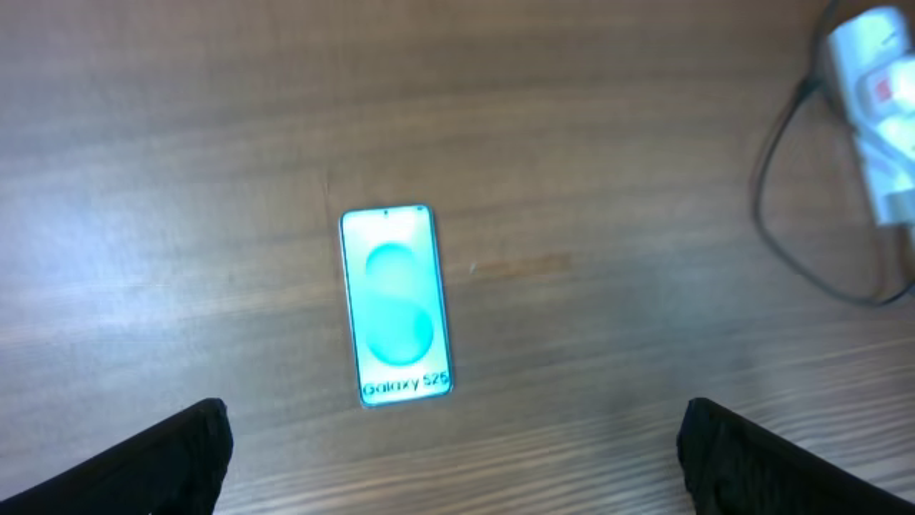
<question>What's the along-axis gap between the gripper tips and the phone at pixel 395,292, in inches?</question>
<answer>9.2 in</answer>
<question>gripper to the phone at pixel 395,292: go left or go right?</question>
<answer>Left</answer>
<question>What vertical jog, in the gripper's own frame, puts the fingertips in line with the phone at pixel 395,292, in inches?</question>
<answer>Down 4.1 in</answer>
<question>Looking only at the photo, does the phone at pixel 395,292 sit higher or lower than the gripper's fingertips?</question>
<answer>Higher</answer>
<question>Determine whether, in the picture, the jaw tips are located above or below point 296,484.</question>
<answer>Above</answer>
